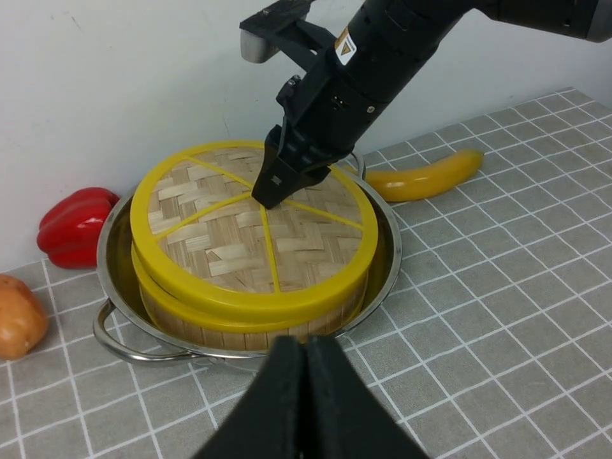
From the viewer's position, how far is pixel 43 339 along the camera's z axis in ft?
1.674

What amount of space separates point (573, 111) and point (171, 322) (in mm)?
711

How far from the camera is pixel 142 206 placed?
1.667 ft

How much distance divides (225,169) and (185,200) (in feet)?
0.176

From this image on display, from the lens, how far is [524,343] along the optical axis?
0.544 meters

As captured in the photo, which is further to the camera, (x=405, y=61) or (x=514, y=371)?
(x=514, y=371)

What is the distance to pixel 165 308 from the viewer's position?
1.494 feet

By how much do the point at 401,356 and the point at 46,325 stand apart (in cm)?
31.5

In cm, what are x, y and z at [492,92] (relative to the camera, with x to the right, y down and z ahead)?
(26.2, -19.3, 82.1)

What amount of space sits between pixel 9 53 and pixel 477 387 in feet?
1.576

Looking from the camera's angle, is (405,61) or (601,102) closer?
(405,61)

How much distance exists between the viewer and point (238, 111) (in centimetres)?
61.9

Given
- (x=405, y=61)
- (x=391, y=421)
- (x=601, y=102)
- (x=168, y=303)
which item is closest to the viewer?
(x=391, y=421)

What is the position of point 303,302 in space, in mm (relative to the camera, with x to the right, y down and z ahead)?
(-2, 56, 439)

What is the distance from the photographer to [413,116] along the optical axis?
0.762m

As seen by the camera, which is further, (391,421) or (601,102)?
(601,102)

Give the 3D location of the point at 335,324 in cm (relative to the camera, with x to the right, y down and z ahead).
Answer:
(2.4, 7.9, 48.2)

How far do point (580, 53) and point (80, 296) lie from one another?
778mm

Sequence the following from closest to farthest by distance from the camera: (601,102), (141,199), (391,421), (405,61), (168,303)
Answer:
(391,421)
(405,61)
(168,303)
(141,199)
(601,102)

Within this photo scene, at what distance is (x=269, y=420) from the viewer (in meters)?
0.082

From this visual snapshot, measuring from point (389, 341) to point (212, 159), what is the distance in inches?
9.44

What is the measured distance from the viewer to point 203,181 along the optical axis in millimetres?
524

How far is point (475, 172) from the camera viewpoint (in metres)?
0.744
